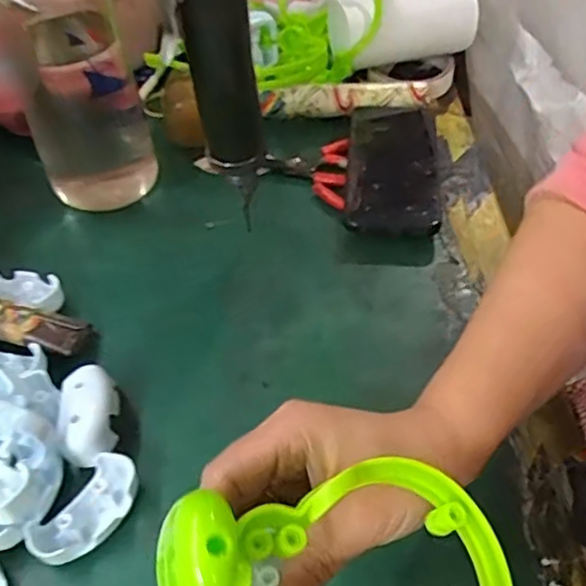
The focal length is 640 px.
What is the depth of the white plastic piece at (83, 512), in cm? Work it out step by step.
Edge pixels: (133, 462), (37, 559)
True size ≈ 7.8 cm
Size in pixels = √((133 − 37)² + (559 − 462)²) = 136 px
Distance from the camera = focal length × true size ÷ size in pixels = 640 × 7.8 ÷ 136 = 36.7 cm
